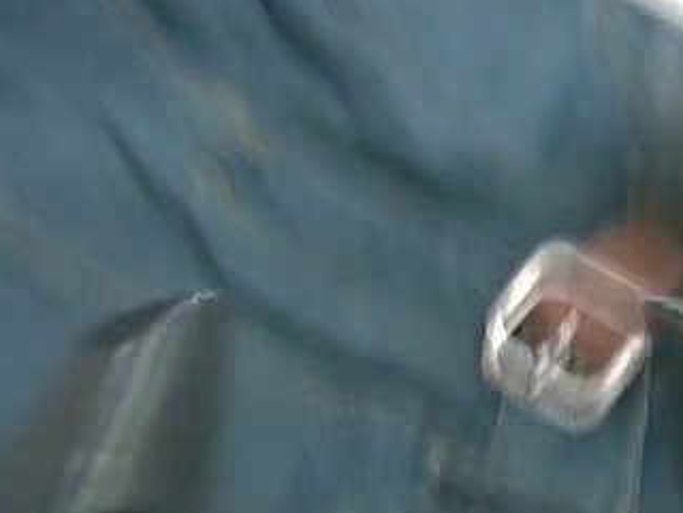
camera to the surface at column 56, row 26 distance pls Answer: Approx. 307mm.
Find which of the surface at column 148, row 417 and the surface at column 511, row 293 lies farther from the camera. Answer: The surface at column 511, row 293.
how far between the surface at column 56, row 26 and the surface at column 511, row 293 Answer: Approx. 185mm.
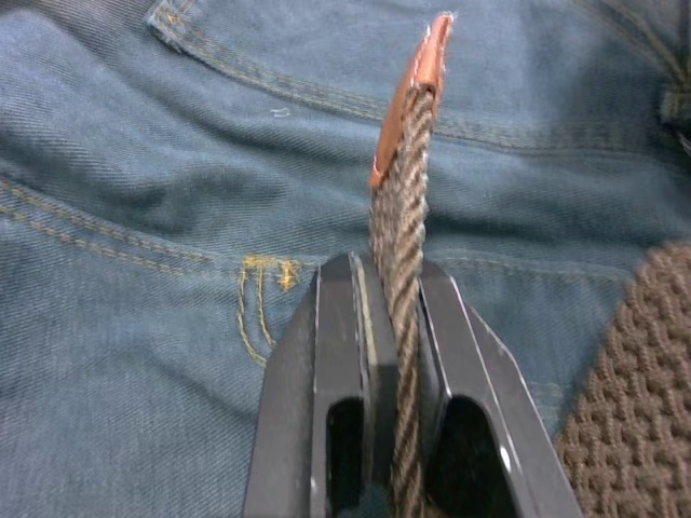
camera to the surface at column 21, row 169 distance pls Answer: Approx. 112mm.
Find which of the surface at column 400, row 185 and the surface at column 71, row 431 lies farther from the camera. Answer: The surface at column 71, row 431.
how far between the surface at column 512, row 49 and the surface at column 21, row 169 Answer: Approx. 186mm.
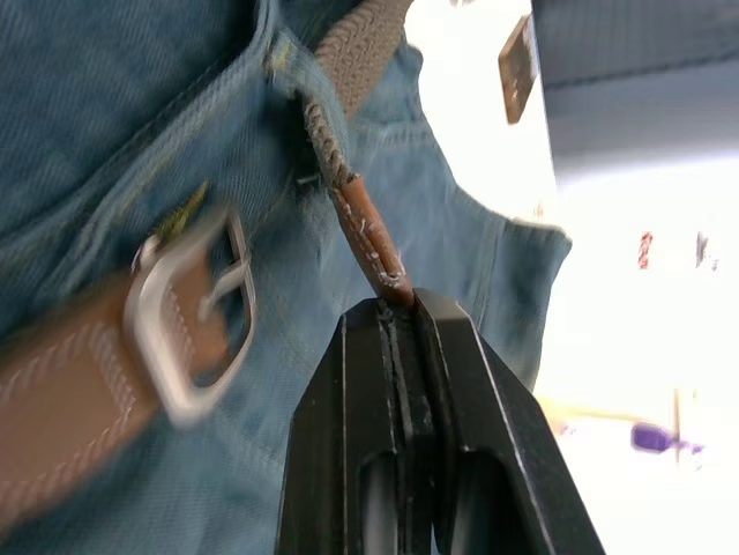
camera to the surface at column 408, row 192 distance pls Answer: Approx. 263mm.
Find which of the surface at column 94, row 242 and the surface at column 400, row 115 lies farther from the camera. Answer: The surface at column 400, row 115.
how far between the surface at column 485, row 261 and the surface at column 400, row 115 Answer: Approx. 143mm.
